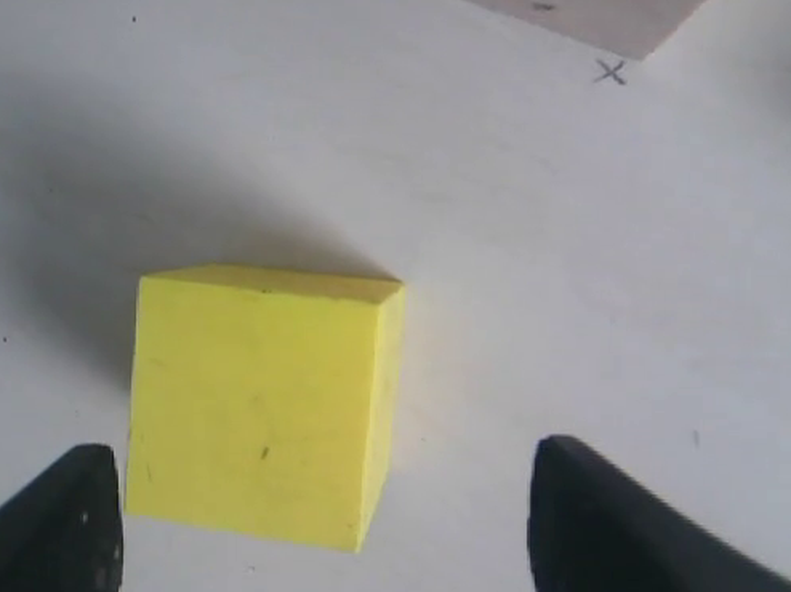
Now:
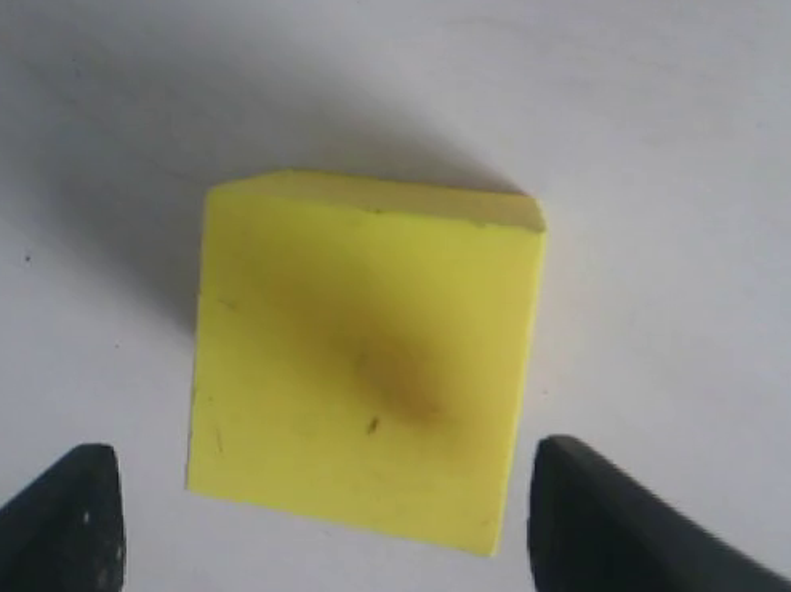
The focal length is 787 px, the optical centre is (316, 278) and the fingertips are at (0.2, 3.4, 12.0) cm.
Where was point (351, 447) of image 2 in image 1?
[249, 470]
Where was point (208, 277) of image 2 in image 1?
[141, 342]
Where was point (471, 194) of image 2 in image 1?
[351, 280]
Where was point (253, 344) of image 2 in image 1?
[174, 392]
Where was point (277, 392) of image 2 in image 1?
[193, 430]
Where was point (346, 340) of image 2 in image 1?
[244, 387]
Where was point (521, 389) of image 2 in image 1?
[370, 418]
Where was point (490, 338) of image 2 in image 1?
[346, 382]
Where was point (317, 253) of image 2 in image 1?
[222, 322]
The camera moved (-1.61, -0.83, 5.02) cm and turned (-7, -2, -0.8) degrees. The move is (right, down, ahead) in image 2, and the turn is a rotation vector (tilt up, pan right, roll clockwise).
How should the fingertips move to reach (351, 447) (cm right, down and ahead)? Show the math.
In image 1: (249, 470)
Lens distortion: small
Corrected for the turn = (249, 470) rotated by (7, 2, 0.8) degrees = (276, 370)
Parallax in y = 370 - 447 = -77 px
Pixels from centre = 370 - 278 = 92 px
Depth = (focal length * move down - pixels from centre * move ahead) / parallax = (787 * (-0.83) - 92 * 5.02) / (-77) = (-653.21 - 461.84) / (-77) = -1115.05 / (-77) = 14.5 cm
Right of the camera = (x - centre x) * depth / focal length = (351 - 316) * 14.5 / 787 = 0.6 cm
Down from the camera = (y - centre y) * depth / focal length = (447 - 278) * 14.5 / 787 = 3.1 cm
From the fingertips = (right, down, depth) - fingertips = (0.6, 3.1, 14.5) - (0.2, 3.4, 12.0) = (0.4, -0.3, 2.5) cm
Would closing now pinch that exact spot? no
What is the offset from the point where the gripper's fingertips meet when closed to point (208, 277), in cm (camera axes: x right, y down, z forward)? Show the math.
In image 1: (141, 342)
Lens distortion: small
Corrected for the turn = (141, 342) rotated by (7, 2, 0.8) degrees = (170, 243)
Parallax in x = 170 - 208 = -38 px
Pixels from centre = 170 - 316 = -146 px
Depth = (focal length * move right - pixels from centre * move ahead) / parallax = (787 * (-1.61) - (-146) * 5.02) / (-38) = (-1267.07 - (-732.92)) / (-38) = -534.15 / (-38) = 14.1 cm
Right of the camera = (x - centre x) * depth / focal length = (208 - 316) * 14.1 / 787 = -1.9 cm
Down from the camera = (y - centre y) * depth / focal length = (277 - 278) * 14.1 / 787 = 0.0 cm
From the fingertips = (right, down, depth) - fingertips = (-1.9, 0.0, 14.1) - (0.2, 3.4, 12.0) = (-2.1, -3.4, 2.1) cm
Would closing now pinch that exact spot? no
